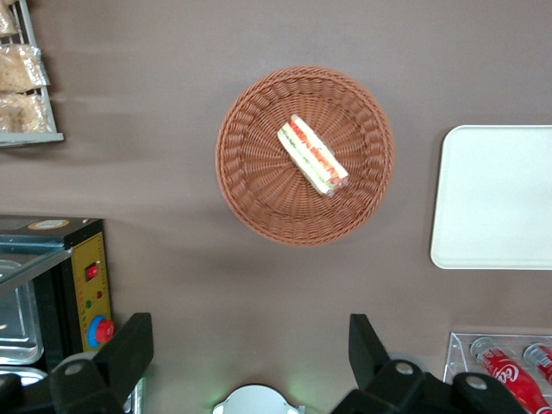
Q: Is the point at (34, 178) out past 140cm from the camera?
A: No
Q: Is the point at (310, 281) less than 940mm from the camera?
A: Yes
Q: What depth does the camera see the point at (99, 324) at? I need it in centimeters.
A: Roughly 62.4cm
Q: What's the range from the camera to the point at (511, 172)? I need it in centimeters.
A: Roughly 59.4cm
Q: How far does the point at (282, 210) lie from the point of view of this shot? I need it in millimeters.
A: Roughly 616mm
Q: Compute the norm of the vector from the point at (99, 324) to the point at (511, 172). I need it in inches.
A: Roughly 31.6in
